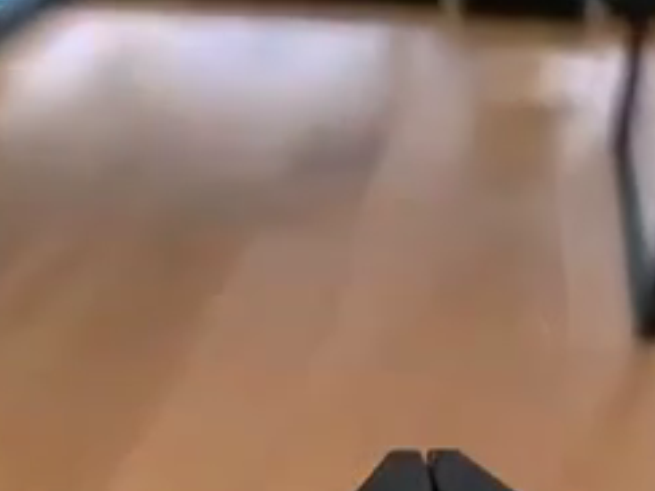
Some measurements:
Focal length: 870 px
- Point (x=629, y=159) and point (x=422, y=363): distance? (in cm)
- 21.2 cm
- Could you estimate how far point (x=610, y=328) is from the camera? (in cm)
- 34.2 cm
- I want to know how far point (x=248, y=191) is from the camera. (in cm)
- 44.6 cm
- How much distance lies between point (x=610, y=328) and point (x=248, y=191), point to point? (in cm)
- 19.4 cm
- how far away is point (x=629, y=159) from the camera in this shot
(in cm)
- 46.9 cm
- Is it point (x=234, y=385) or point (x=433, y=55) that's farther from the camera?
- point (x=433, y=55)
